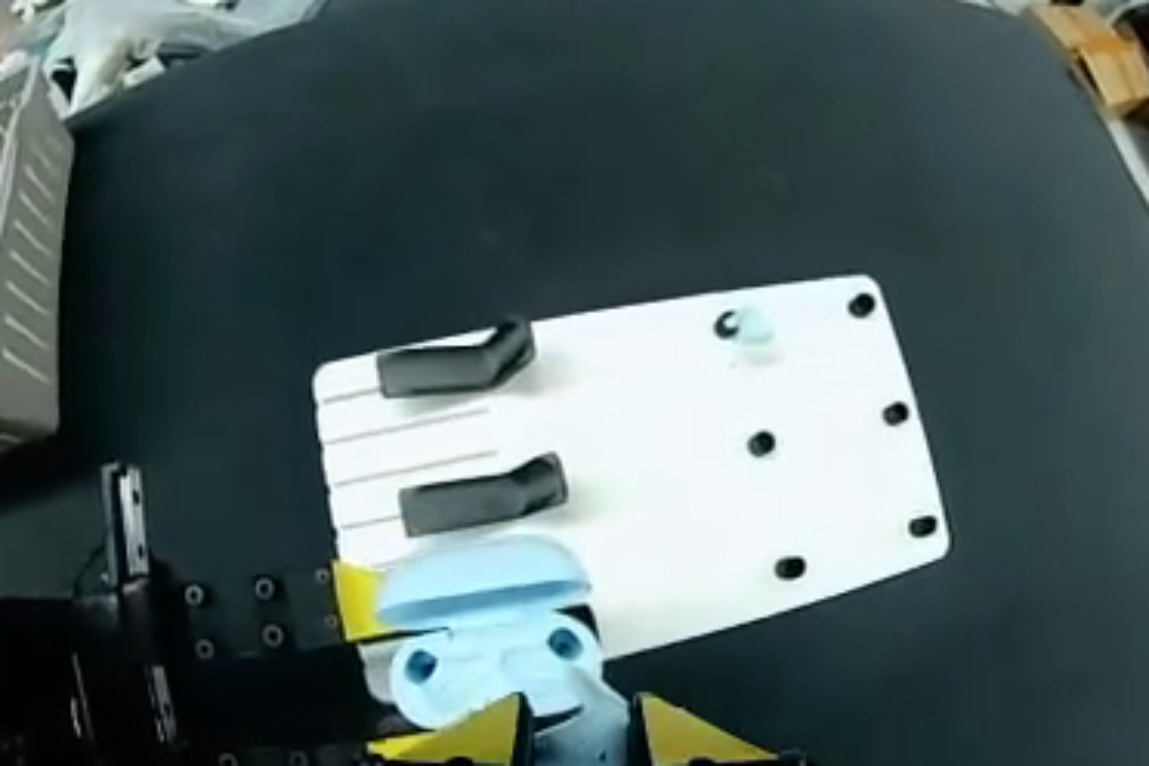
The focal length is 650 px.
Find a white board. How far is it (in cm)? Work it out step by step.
Pixel: (677, 520)
Endpoints: (599, 312), (664, 643)
Size in the image = sqrt((664 - 599)**2 + (643 - 312)**2) = 337 px
Real size ~ 15.8 cm
Distance = focal length * real size / size in the image = 650 * 15.8 / 337 = 30.5 cm
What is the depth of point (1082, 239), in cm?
37.2
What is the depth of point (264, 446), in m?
0.29
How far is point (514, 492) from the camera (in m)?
0.27
